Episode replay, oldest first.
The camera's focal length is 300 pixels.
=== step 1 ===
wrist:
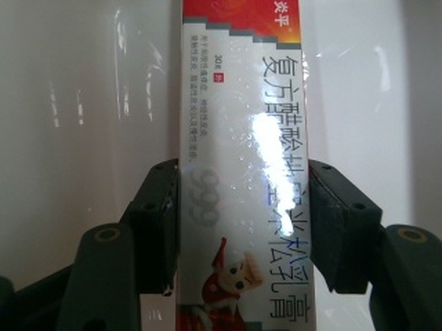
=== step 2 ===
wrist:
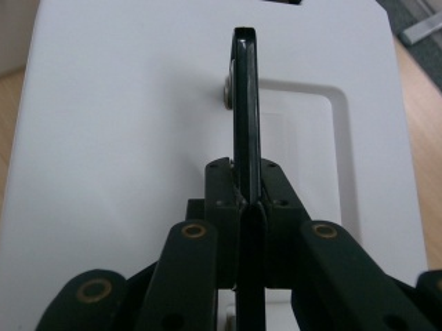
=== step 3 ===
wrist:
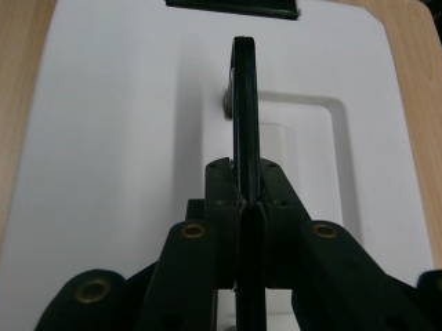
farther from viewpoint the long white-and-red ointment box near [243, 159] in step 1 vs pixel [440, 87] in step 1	pixel [440, 87] in step 1
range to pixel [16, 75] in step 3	0.286 m
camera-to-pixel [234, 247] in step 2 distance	0.079 m
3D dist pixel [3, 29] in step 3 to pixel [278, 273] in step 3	0.363 m
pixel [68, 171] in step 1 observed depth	0.135 m
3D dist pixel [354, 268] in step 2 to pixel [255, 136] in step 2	0.046 m
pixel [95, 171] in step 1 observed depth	0.136 m
